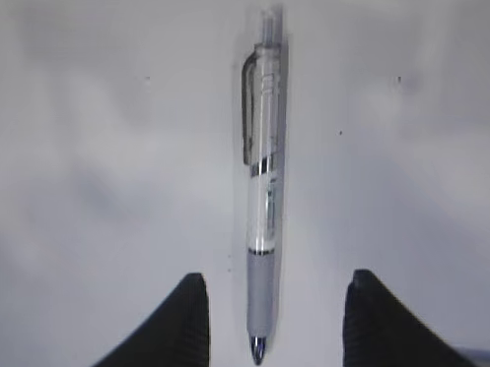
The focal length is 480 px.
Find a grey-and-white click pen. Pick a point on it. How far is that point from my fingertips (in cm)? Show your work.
Where the fingertips would meet: pixel (273, 284), depth ≈ 12.1 cm
Grey-and-white click pen: pixel (263, 188), depth ≈ 20.5 cm
Forward = object depth − fingertip depth = 20.5 − 12.1 = 8.4 cm
Right of the fingertips ≈ -0.5 cm
Down from the fingertips ≈ -2.3 cm
Total distance = √(forward² + right² + down²) = √(8.4² + (-0.5)² + (-2.3)²) = 8.7 cm
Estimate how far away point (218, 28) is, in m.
0.198
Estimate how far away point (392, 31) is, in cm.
18.7
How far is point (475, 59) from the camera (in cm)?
18.4
